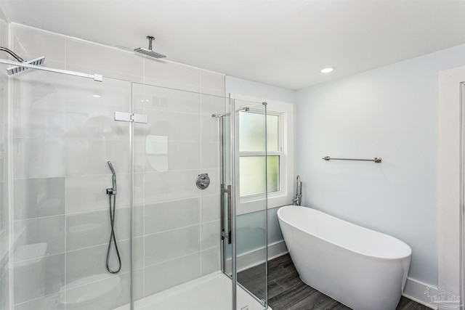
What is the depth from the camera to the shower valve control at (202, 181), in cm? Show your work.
Edge pixels: (202, 173), (202, 189)
True size parallel to the image plane: about 16.4 cm
Size in the image = 189 - 173 = 16 px
Focal length: about 200 px
Distance = focal length * true size / size in the image = 200 * 16.4 / 16 = 205.0 cm
